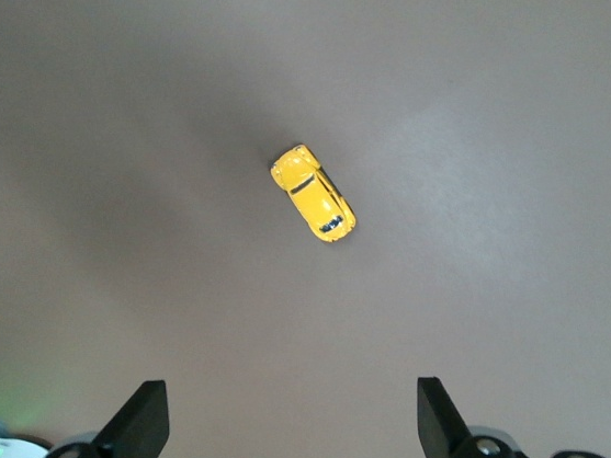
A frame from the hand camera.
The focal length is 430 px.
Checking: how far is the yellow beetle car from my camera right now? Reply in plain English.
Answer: Seen from the camera, the yellow beetle car lies at a depth of 40.9 centimetres.
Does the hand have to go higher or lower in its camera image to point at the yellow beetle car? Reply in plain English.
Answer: In the camera picture, the jaws need to travel toward the yellow beetle car by going up.
